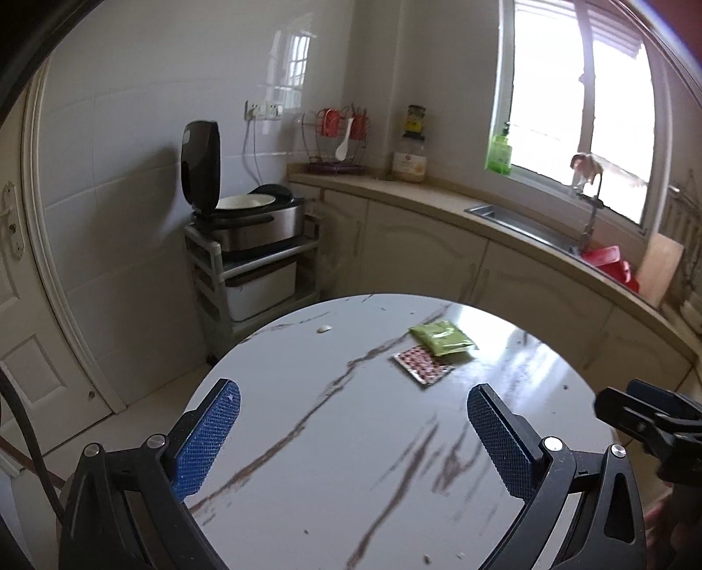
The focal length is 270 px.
The estimated depth of the red-and-white chequered packet at pixel (x=422, y=364) from the camera is sixteen inches.
Of the green soap bottle at pixel (x=499, y=154) and the green packet at pixel (x=441, y=336), the one in front from the camera's view is the green packet.
Looking through the camera, the small white scrap at pixel (x=324, y=328) is about eighteen inches away.
Relative to the camera, the surface at (x=356, y=507) sits at a depth of nine inches.
Seen from the camera, the surface at (x=367, y=226) lies further off than the rice cooker at pixel (x=246, y=215) by about nine inches.
From the viewpoint of this photo, the round marble-pattern table at pixel (x=307, y=439) is twelve inches away.
